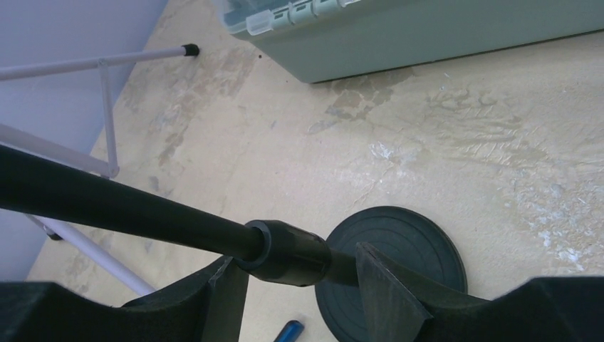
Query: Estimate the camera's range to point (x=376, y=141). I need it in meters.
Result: About 0.276 m from the camera.
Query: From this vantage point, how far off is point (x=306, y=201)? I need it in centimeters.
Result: Maybe 29.4 cm.
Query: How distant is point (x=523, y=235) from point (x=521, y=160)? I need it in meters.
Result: That's roughly 0.051 m.
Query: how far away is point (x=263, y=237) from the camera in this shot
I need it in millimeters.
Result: Around 113 mm.
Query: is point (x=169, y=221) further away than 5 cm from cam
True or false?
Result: True
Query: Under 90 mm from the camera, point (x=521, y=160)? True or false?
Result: False
